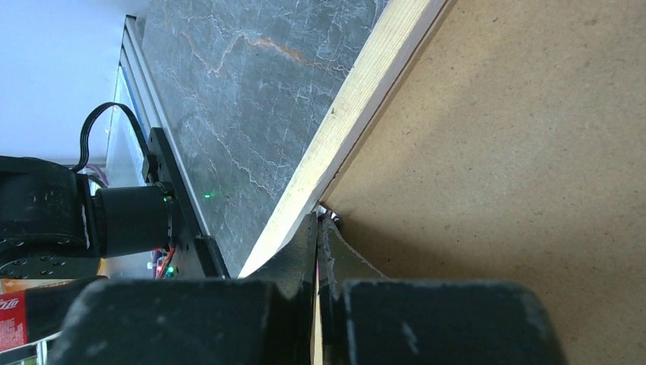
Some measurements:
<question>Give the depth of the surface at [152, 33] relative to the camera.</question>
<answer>37.5 cm.</answer>
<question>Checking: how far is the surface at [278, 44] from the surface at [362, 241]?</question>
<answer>12.7 cm.</answer>
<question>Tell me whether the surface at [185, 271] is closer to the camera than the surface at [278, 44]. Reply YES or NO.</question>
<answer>NO.</answer>
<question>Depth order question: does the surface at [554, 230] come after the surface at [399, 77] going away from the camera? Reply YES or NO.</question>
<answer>NO.</answer>
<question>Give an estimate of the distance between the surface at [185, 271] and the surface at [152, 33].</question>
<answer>27.3 cm.</answer>
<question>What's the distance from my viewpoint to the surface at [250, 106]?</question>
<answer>22.0 cm.</answer>
